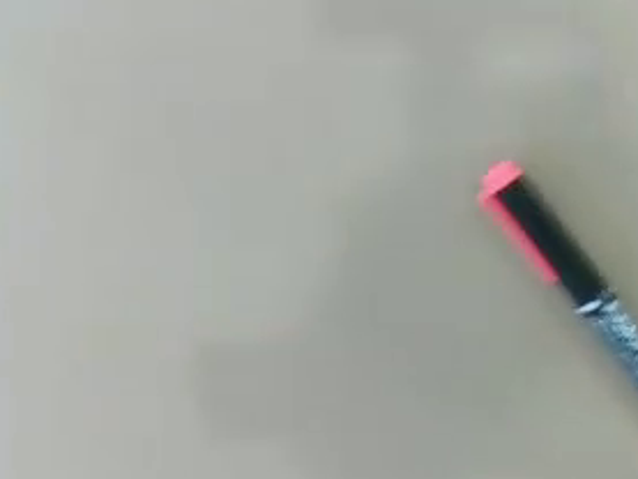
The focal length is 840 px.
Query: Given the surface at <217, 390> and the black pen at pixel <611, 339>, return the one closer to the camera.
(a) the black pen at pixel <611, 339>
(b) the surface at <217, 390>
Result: (a)
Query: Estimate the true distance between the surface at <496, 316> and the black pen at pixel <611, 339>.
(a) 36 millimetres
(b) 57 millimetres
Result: (a)
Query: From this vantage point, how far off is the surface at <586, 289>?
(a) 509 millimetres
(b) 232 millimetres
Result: (b)
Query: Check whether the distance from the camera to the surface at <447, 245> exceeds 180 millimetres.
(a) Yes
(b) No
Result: (a)
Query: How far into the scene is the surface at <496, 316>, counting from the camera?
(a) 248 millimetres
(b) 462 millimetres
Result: (a)
